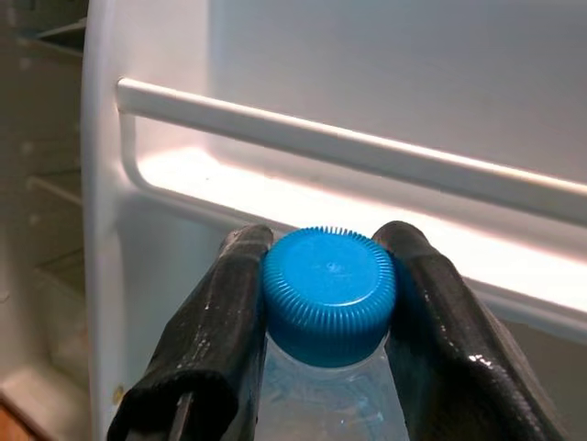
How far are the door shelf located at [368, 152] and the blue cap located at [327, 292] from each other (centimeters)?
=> about 9.3 centimeters
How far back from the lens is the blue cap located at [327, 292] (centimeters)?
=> about 7.2 centimeters
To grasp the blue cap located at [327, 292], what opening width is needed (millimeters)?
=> about 26 millimeters
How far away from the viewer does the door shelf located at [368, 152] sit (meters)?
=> about 0.152 meters
